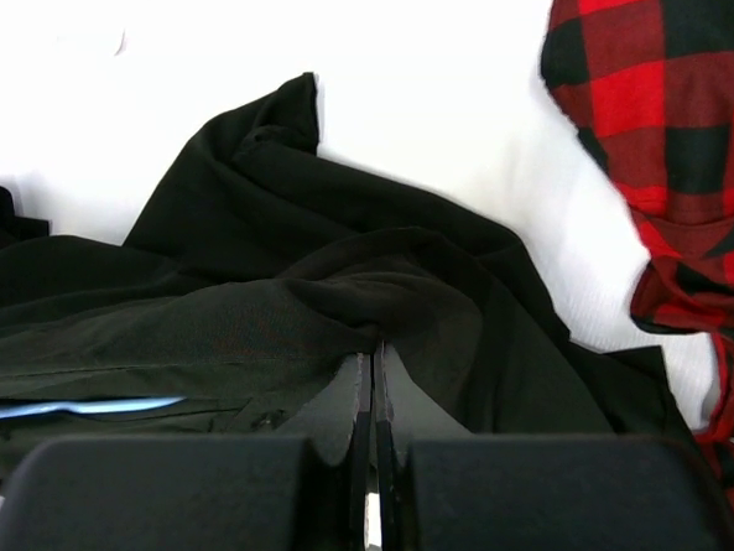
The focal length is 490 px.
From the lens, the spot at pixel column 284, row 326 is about 16 centimeters away.
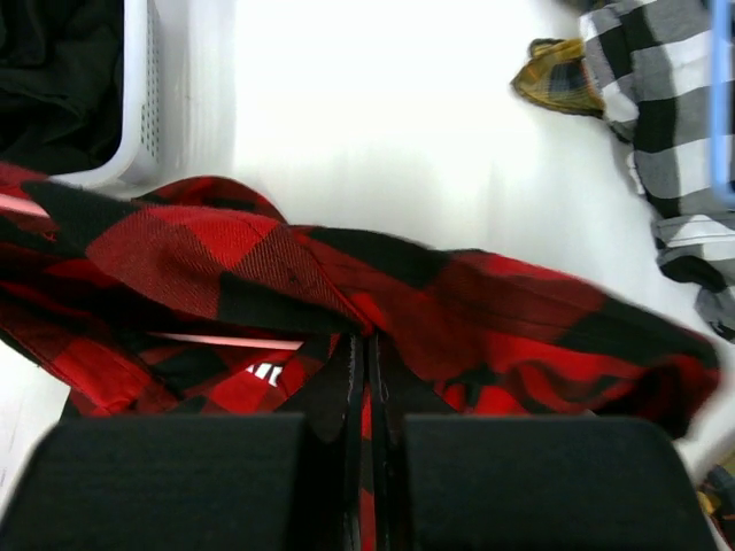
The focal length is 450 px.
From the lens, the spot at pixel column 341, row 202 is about 42 centimeters away.
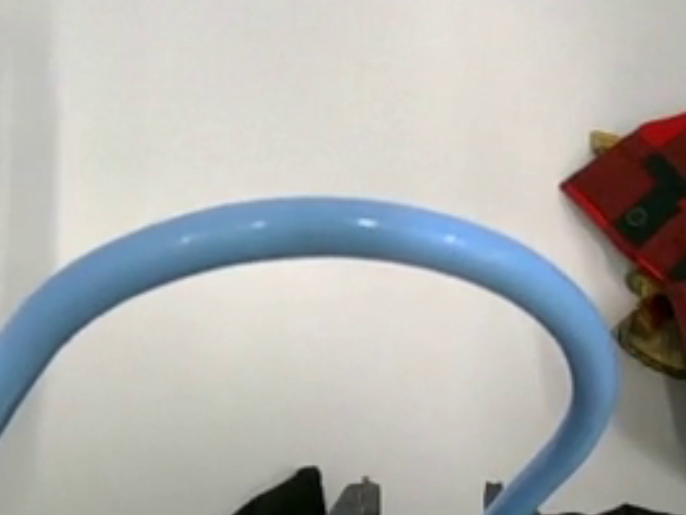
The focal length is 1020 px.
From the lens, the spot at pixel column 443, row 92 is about 59 centimeters away.
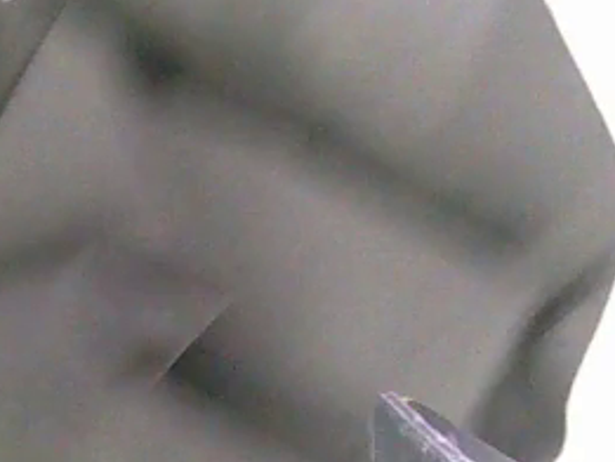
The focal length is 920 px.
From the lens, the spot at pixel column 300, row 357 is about 26 centimeters away.
